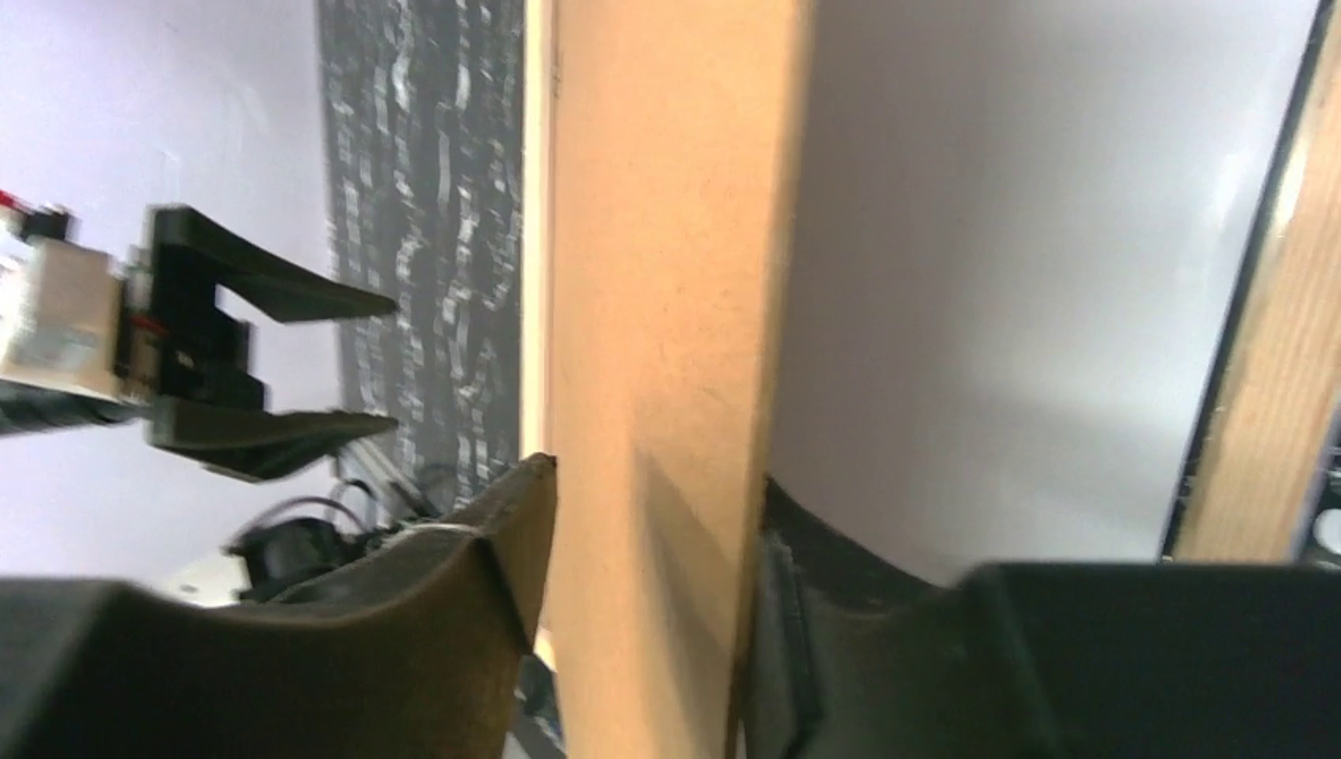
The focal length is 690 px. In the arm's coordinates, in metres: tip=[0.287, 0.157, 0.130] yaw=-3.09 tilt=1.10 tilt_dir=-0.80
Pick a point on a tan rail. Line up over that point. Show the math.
Tan rail: pixel (1267, 364)
Where the gripper would land: (927, 410)
Gap right in the picture: about 0.083 m
Gap up in the picture: about 0.021 m
Picture right, in the arm's axes = (cos(yaw), sin(yaw)) = (cos(-3.09), sin(-3.09)) = (-0.999, -0.052)
Picture up, in the arm's axes = (-sin(yaw), cos(yaw)) = (0.052, -0.999)
Move = gap right * picture right + gap up * picture up = 0.083 * (-0.999, -0.052) + 0.021 * (0.052, -0.999) = (-0.082, -0.025) m
New position = tip + move = (0.287, 0.157) + (-0.082, -0.025) = (0.205, 0.132) m
Length of the move = sqrt((-0.082)^2 + (-0.025)^2) = 0.086 m
Already lined up (within 0.02 m)? 0.086 >= 0.02, so no
